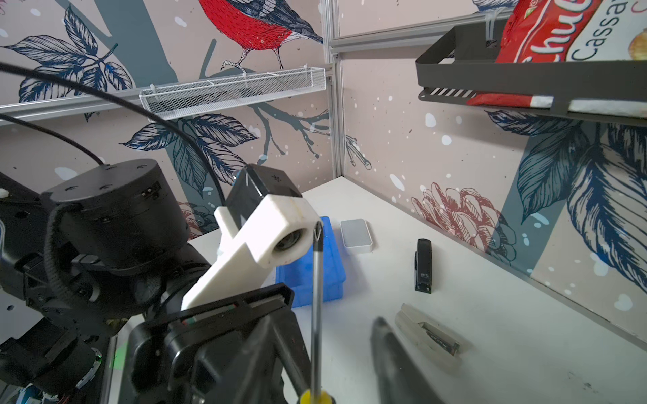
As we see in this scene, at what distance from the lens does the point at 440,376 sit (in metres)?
0.336

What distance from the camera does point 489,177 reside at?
49.4 centimetres

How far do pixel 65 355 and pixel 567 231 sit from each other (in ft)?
2.818

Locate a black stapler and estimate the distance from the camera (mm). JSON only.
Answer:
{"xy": [424, 265], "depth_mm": 456}

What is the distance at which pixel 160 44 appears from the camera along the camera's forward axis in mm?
520

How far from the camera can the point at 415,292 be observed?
1.488 feet

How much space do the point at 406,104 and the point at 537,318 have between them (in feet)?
1.640

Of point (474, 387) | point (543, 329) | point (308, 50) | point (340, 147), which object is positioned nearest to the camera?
point (474, 387)

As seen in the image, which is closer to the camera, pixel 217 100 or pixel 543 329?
pixel 543 329

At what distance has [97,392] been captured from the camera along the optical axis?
36.0 cm

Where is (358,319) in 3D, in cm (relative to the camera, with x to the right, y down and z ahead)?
(6.9, 20.5, 41.9)

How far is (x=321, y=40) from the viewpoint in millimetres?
715

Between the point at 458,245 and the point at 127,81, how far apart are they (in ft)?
2.771

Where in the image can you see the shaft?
(316, 308)

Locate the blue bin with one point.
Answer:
(327, 279)

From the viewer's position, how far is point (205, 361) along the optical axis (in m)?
0.105

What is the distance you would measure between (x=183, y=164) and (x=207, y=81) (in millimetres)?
225

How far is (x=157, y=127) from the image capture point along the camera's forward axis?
577mm

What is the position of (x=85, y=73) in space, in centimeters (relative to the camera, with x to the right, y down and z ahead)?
(-49.5, -24.9, 47.3)
